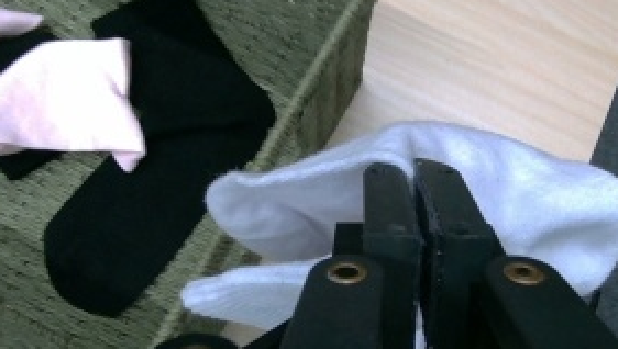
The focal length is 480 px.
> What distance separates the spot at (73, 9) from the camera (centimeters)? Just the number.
37.6
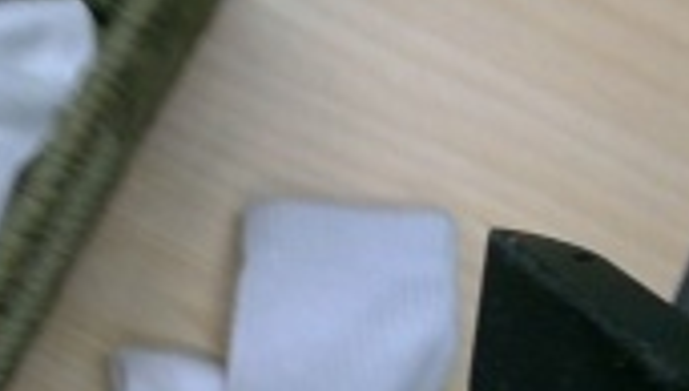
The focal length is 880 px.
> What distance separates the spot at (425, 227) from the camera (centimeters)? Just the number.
29.5
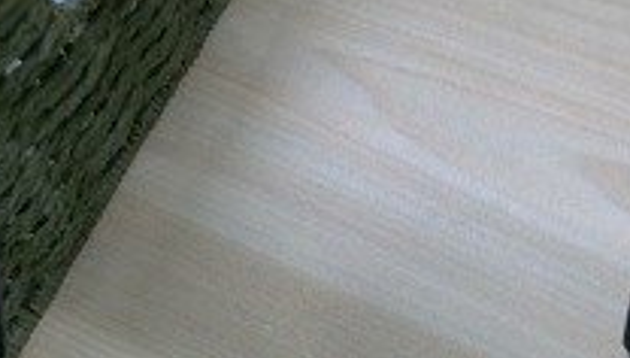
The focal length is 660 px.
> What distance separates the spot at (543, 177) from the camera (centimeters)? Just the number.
20.1
